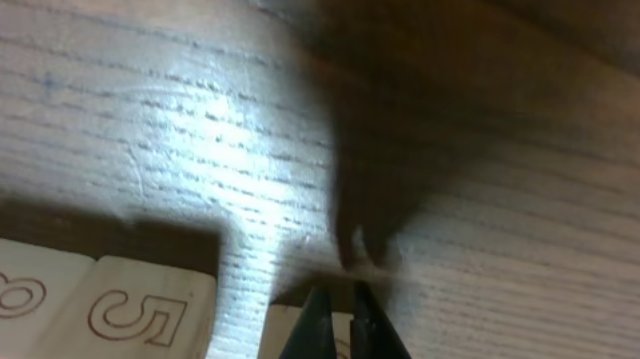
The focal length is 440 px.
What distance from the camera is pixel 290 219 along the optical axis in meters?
0.101

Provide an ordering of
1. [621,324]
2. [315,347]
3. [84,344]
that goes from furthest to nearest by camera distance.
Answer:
[621,324] > [84,344] > [315,347]

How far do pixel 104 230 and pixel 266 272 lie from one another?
0.040 m

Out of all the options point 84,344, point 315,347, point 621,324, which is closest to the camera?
point 315,347

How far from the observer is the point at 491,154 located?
8.9 centimetres

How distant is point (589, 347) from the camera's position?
11.8 cm

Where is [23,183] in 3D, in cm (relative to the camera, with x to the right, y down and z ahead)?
(-6.8, 0.1, 10.0)

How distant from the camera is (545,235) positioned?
0.325 feet

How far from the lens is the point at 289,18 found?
0.252ft

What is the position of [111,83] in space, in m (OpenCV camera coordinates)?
(-0.041, -0.019, 0.086)

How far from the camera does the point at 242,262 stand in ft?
0.357

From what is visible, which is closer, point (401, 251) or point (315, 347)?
point (315, 347)

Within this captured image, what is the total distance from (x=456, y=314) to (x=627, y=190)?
0.165 feet

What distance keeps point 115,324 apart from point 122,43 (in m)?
0.060

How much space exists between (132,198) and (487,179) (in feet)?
0.260

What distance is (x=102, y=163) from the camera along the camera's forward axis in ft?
0.314

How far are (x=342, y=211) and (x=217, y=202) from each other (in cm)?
2.9

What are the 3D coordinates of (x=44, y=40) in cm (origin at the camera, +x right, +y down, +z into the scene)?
(-5.2, -2.6, 8.2)

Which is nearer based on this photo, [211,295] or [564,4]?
[564,4]

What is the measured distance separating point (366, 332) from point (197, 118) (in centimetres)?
5.3

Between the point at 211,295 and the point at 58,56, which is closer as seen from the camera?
the point at 58,56

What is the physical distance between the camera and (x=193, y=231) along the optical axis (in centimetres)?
10.4

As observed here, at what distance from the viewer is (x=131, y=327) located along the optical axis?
0.096 meters
